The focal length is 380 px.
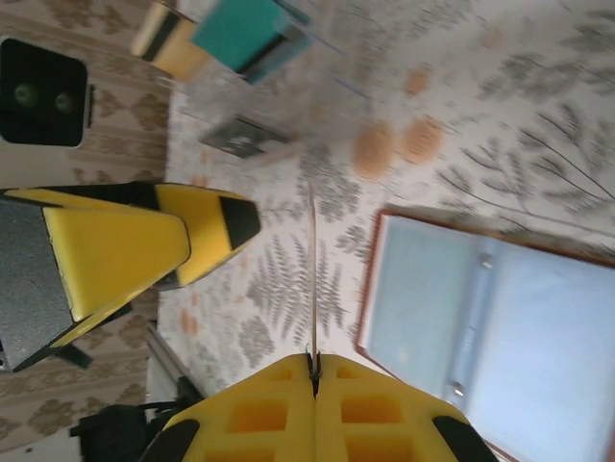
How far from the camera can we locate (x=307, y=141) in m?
0.329

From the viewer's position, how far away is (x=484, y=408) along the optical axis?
0.186 metres

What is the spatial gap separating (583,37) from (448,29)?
0.075m

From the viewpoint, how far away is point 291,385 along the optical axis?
0.074m

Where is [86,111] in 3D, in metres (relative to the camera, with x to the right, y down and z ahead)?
(-0.110, -0.059, 0.183)

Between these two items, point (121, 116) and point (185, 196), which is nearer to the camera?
point (185, 196)

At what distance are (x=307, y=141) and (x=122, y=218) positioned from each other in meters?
0.231

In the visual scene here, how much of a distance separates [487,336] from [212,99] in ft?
1.000

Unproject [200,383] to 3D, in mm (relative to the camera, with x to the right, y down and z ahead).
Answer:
(-152, 211, 517)

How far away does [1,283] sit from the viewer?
0.116m

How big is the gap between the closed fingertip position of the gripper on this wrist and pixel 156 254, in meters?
0.066

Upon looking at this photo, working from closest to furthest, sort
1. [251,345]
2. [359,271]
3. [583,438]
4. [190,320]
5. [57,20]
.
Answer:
1. [583,438]
2. [359,271]
3. [251,345]
4. [190,320]
5. [57,20]

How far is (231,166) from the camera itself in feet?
1.480

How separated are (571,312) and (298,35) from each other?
216 mm

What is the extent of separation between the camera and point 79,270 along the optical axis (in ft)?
0.364

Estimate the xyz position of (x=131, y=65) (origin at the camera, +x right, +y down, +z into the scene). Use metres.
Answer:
(-0.323, -0.297, 0.670)

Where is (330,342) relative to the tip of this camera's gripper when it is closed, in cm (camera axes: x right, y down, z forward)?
(1.4, 5.3, 20.5)

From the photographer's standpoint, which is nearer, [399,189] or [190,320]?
[399,189]

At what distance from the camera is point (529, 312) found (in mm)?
170

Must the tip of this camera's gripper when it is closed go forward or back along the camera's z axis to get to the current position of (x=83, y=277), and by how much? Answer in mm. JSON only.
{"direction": "forward", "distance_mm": 18}

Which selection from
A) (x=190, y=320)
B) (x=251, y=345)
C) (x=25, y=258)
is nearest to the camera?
(x=25, y=258)

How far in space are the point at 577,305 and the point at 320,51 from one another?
26.2 cm

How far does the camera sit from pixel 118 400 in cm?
72.8

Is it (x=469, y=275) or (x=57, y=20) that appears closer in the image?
(x=469, y=275)

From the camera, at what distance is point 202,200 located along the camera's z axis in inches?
7.49

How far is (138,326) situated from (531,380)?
0.724 m

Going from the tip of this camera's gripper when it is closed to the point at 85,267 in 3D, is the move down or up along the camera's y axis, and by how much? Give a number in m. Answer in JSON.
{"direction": "up", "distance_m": 0.025}
